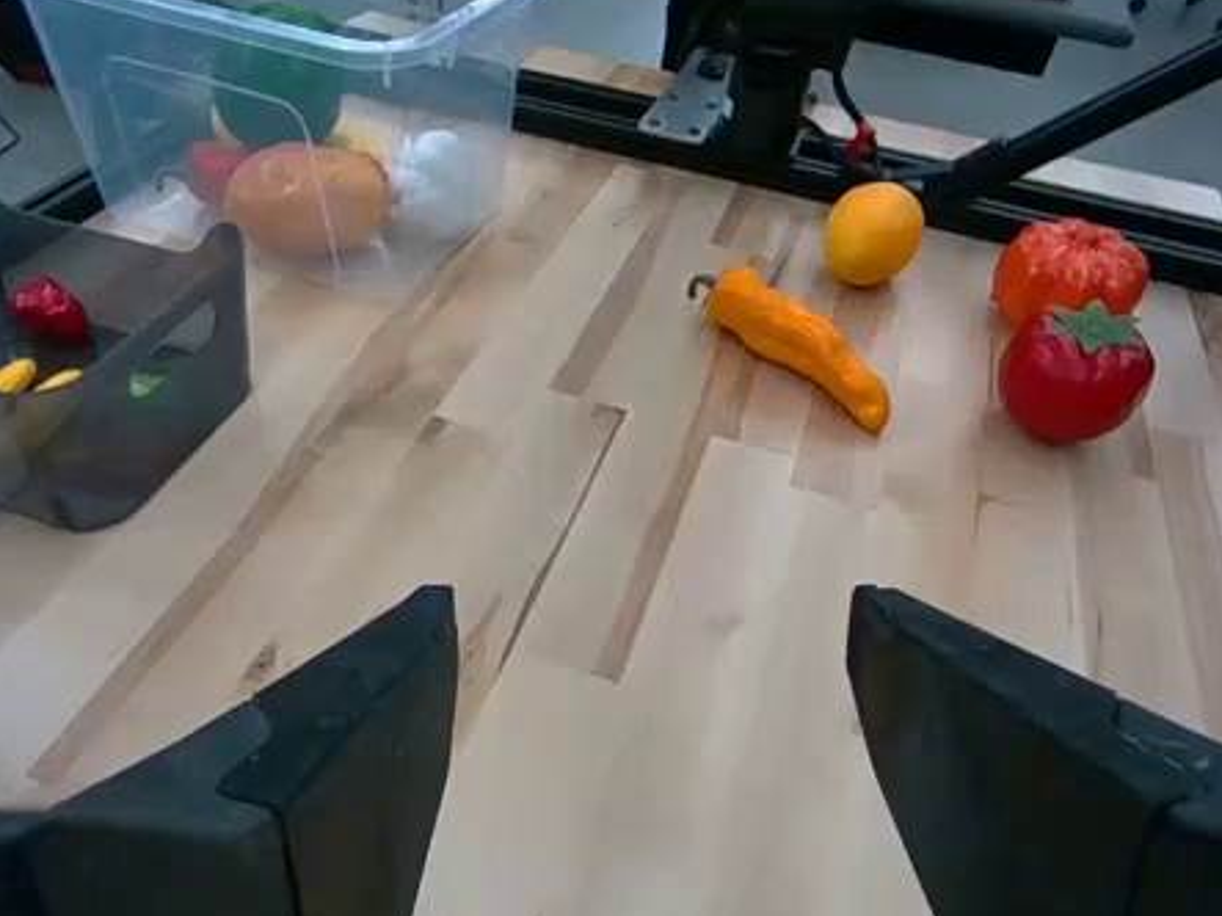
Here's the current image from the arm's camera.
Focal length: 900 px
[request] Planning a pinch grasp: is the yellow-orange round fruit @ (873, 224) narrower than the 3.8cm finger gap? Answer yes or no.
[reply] no
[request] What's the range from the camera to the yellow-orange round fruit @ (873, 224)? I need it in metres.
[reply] approximately 0.53m
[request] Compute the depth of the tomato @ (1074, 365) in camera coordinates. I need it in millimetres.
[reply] approximately 428mm
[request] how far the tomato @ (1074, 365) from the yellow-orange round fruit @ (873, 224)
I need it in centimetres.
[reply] approximately 15cm
